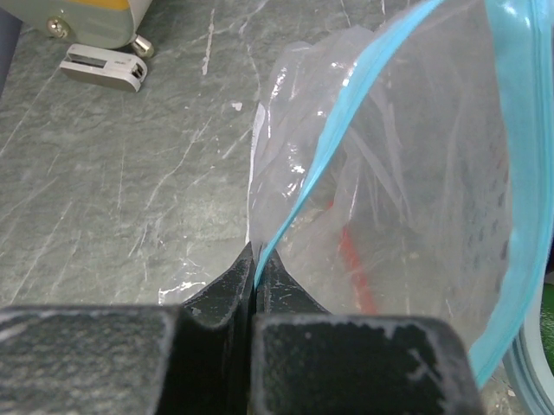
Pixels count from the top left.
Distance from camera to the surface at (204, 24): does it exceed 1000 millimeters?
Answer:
No
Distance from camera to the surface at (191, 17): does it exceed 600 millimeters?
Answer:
No
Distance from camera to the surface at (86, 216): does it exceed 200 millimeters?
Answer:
Yes
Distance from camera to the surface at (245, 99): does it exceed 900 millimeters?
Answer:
No
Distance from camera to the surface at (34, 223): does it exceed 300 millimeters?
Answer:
Yes
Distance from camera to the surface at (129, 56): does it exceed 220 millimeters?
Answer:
Yes
